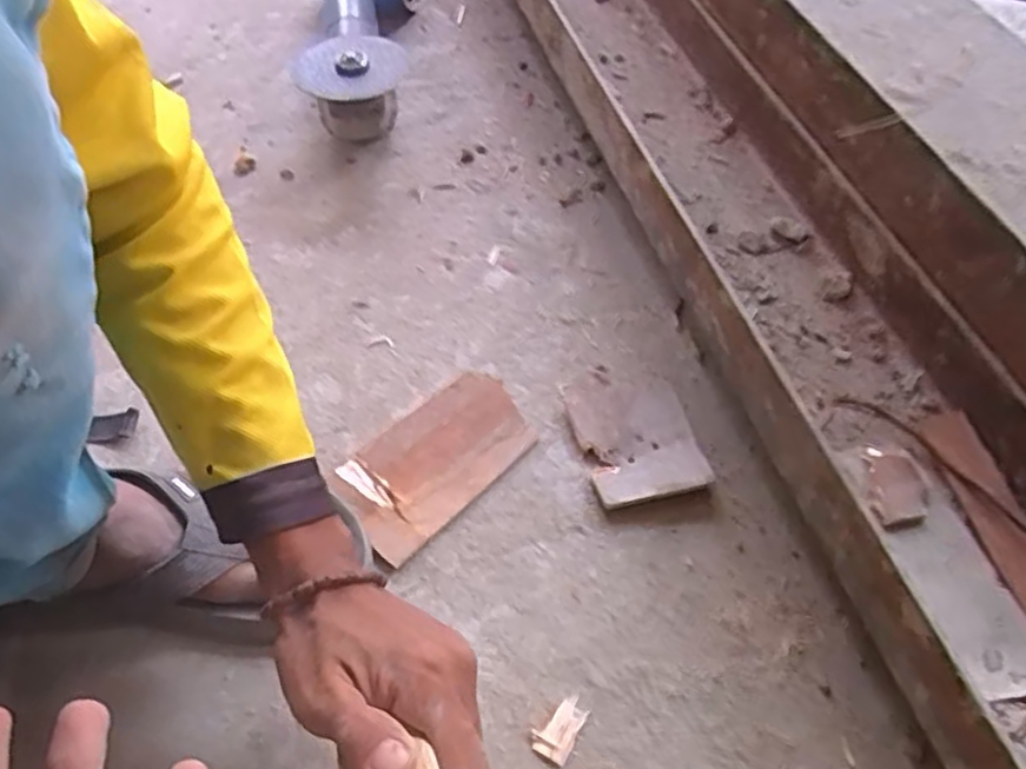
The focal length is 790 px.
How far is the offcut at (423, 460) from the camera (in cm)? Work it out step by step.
Opposite edges: (360, 524), (514, 401)
Actual size ≈ 13.5 cm
Size in pixels = sqrt((514 - 360)^2 + (524 - 401)^2) = 197 px
Distance from the camera = focal length * actual size / size in pixels = 790 * 13.5 / 197 = 54.1 cm
